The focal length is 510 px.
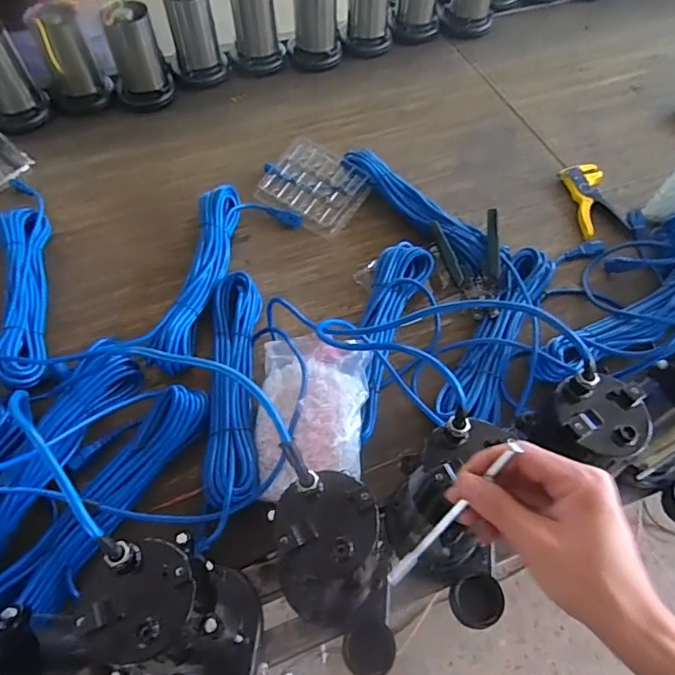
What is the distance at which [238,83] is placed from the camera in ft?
3.61

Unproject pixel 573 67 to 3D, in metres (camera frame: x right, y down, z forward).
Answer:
(0.569, -0.649, 1.225)

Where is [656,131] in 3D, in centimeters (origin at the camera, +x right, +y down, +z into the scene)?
(66.3, -42.8, 105.9)

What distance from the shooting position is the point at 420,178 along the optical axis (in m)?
1.03

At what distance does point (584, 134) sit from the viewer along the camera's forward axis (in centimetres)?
100.7

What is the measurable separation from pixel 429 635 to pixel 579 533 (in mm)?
1141

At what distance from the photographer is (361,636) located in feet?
1.73

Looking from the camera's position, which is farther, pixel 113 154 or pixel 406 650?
pixel 406 650

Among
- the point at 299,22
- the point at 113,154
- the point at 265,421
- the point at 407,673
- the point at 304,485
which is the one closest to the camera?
the point at 304,485

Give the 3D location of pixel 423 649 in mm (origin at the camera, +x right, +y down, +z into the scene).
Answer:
(209, 763, 1244)

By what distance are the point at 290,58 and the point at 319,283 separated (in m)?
0.62

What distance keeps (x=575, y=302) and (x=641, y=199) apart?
0.27 metres

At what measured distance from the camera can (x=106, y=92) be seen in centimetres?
105.9

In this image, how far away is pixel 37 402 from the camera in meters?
0.68

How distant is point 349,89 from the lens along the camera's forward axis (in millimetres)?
1170

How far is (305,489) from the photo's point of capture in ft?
1.32

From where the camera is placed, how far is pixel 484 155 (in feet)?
3.42

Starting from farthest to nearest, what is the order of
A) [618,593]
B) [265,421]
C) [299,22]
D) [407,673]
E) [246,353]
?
[407,673]
[299,22]
[246,353]
[265,421]
[618,593]

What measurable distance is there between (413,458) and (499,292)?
383 millimetres

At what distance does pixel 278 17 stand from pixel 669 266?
91.8 centimetres

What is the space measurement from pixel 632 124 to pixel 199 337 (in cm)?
100.0

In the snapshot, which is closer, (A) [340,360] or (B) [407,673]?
(A) [340,360]

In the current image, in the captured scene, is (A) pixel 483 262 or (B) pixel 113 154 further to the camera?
(B) pixel 113 154
